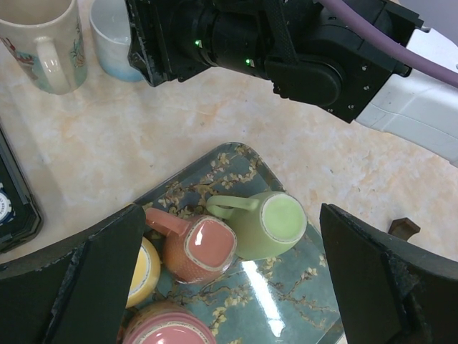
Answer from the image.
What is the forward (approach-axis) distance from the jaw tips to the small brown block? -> About 6.5 in.
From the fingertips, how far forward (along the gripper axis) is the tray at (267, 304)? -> About 1.9 in.
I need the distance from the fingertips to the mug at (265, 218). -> About 7.6 in.
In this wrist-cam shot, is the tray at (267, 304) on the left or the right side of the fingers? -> Right.
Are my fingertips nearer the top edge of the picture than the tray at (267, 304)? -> Yes.
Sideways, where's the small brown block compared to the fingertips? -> Right 10.8 in.
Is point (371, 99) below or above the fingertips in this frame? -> Above.
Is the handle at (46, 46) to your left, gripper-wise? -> Yes.
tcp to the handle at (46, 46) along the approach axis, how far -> About 8.3 in.
